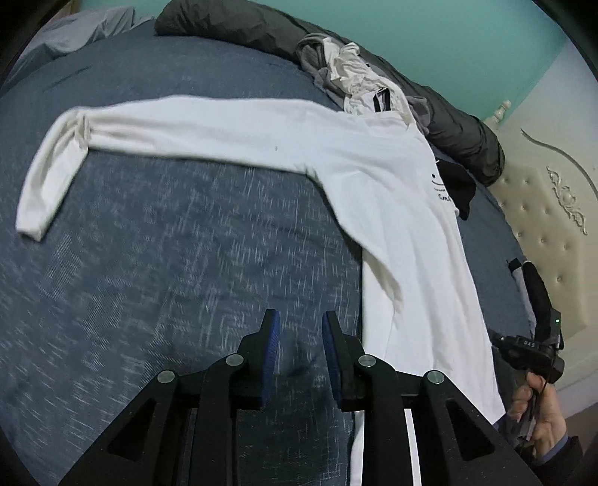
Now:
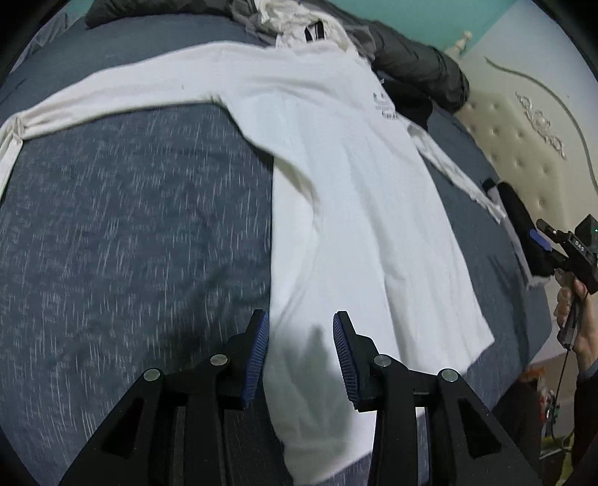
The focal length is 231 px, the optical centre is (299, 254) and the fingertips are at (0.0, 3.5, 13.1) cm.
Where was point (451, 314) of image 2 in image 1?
[477, 393]
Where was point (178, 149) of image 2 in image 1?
[279, 226]
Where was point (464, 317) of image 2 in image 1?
[486, 393]
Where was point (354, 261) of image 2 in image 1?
[416, 352]
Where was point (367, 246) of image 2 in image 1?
[426, 339]
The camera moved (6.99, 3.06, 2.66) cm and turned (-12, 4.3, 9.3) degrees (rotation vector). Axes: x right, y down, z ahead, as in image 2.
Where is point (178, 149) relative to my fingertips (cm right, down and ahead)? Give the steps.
In image 1: (279, 226)
Lens distortion: too large to triangulate
Depth by eye: about 17.9 cm
Right of the camera: about -11.3 cm
Down from the camera: about -9.8 cm
From the fingertips = (right, down, depth) - fingertips = (-11.3, -9.8, 17.9) - (0.0, 3.5, 13.1) = (-11.3, -13.3, 4.8) cm
Is that point where the fingertips would close? no
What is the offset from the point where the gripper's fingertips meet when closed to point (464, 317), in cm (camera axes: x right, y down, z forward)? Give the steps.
In image 1: (486, 393)
Lens distortion: too large to triangulate
Depth by eye: about 23.2 cm
Right of the camera: about 21.2 cm
Down from the camera: about 8.1 cm
From the fingertips = (right, down, depth) - fingertips = (21.2, 8.1, 23.2) - (0.0, 3.5, 13.1) = (21.2, 4.6, 10.1) cm
Is that point where the fingertips would close? no
